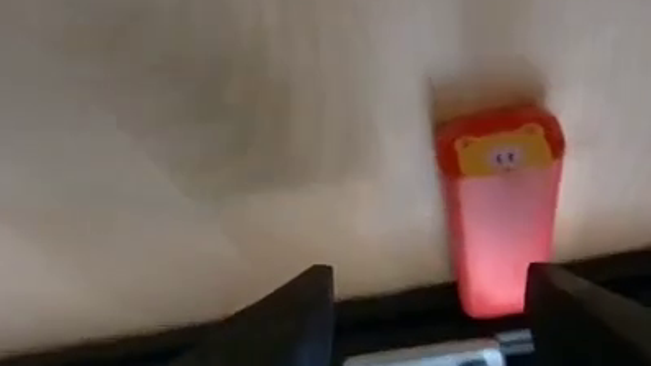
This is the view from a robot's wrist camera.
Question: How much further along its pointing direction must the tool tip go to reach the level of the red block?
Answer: It's 0.5 centimeters.

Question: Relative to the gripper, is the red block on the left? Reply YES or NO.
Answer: NO

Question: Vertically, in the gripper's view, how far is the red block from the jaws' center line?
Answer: Should be 1.3 centimeters up.

